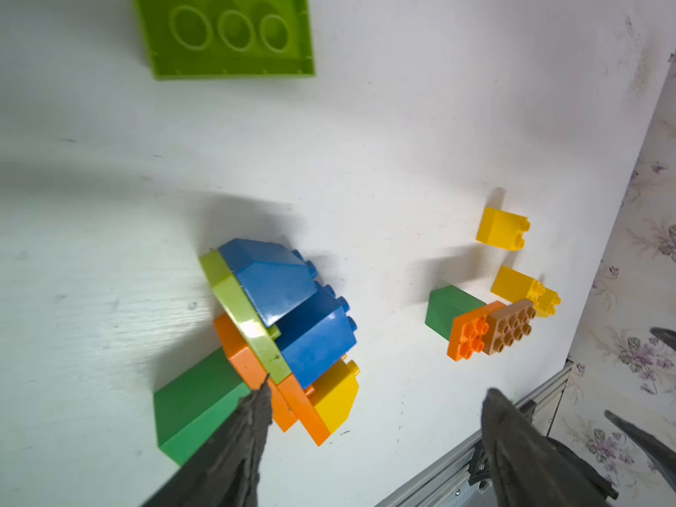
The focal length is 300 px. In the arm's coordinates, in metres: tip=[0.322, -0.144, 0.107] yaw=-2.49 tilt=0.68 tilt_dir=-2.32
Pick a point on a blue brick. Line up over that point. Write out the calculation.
Blue brick: pixel (273, 273)
Going straight down, the gripper lands at: (290, 306)
Offset right in the image ≈ -0.006 m
Offset up in the image ≈ 0.018 m
Image right, in the arm's axes = (cos(yaw), sin(yaw)) = (cos(-2.49), sin(-2.49)) = (-0.795, -0.606)
Image up, in the arm's axes = (-sin(yaw), cos(yaw)) = (0.606, -0.795)
Move = offset right * image right + offset up * image up = -0.006 * (-0.795, -0.606) + 0.018 * (0.606, -0.795) = (0.016, -0.011) m
New position = tip + move = (0.322, -0.144) + (0.016, -0.011) = (0.338, -0.155) m
Distance to move = sqrt(0.016^2 + (-0.011)^2) = 0.019 m
Lined up already (within 0.02 m)? 0.019 < 0.02, so yes
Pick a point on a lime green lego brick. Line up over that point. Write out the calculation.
Lime green lego brick: pixel (222, 28)
Going straight down, the gripper lands at: (290, 306)
Offset right in the image ≈ -0.006 m
Offset up in the image ≈ 0.111 m
Image right, in the arm's axes = (cos(yaw), sin(yaw)) = (cos(-2.49), sin(-2.49)) = (-0.795, -0.606)
Image up, in the arm's axes = (-sin(yaw), cos(yaw)) = (0.606, -0.795)
Move = offset right * image right + offset up * image up = -0.006 * (-0.795, -0.606) + 0.111 * (0.606, -0.795) = (0.072, -0.085) m
New position = tip + move = (0.322, -0.144) + (0.072, -0.085) = (0.394, -0.229) m
Distance to move = sqrt(0.072^2 + (-0.085)^2) = 0.111 m
Lined up already (within 0.02 m)? 0.111 >= 0.02, so no
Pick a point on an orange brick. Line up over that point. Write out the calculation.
Orange brick: pixel (469, 325)
Going straight down, the gripper lands at: (290, 306)
Offset right in the image ≈ 0.133 m
Offset up in the image ≈ -0.062 m
Image right, in the arm's axes = (cos(yaw), sin(yaw)) = (cos(-2.49), sin(-2.49)) = (-0.795, -0.606)
Image up, in the arm's axes = (-sin(yaw), cos(yaw)) = (0.606, -0.795)
Move = offset right * image right + offset up * image up = 0.133 * (-0.795, -0.606) + (-0.062) * (0.606, -0.795) = (-0.143, -0.031) m
New position = tip + move = (0.322, -0.144) + (-0.143, -0.031) = (0.179, -0.175) m
Distance to move = sqrt((-0.143)^2 + (-0.031)^2) = 0.146 m
Lined up already (within 0.02 m)? 0.146 >= 0.02, so no
